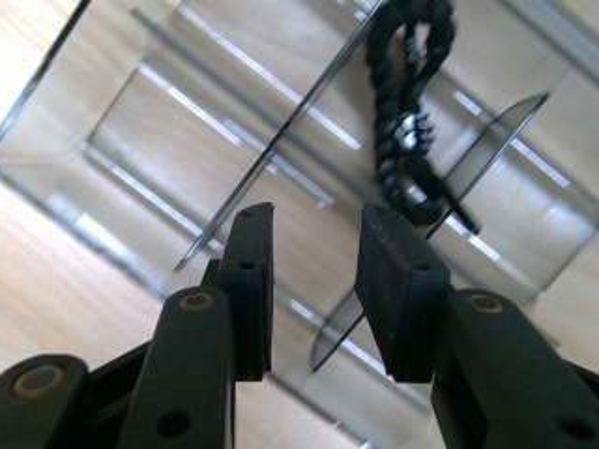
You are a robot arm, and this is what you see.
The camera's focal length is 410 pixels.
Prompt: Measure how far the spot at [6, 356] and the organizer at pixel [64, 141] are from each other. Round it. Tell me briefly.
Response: Measured point to point, the spot at [6, 356] and the organizer at pixel [64, 141] are 9cm apart.

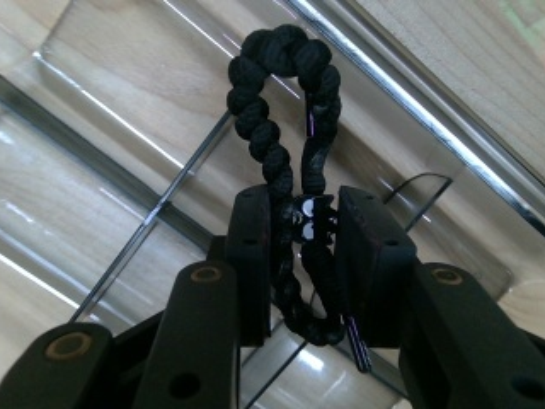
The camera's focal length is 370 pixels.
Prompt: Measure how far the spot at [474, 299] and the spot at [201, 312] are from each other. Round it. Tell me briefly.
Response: Measured point to point, the spot at [474, 299] and the spot at [201, 312] are 5cm apart.

